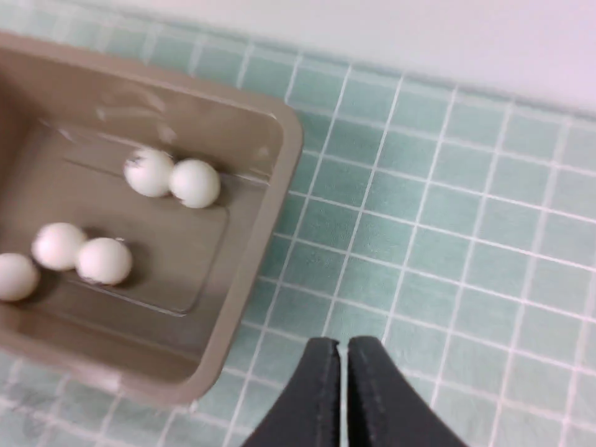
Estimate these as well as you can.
Along the camera's viewing axis, the point at x=376, y=32 is 473 mm out.
Seen from the camera, the point at x=177, y=381 lies at a depth of 388 mm.
The estimated depth of the point at x=147, y=217 from the camera is 513 mm.
The distance from the camera to the point at x=274, y=219 is 395 mm.
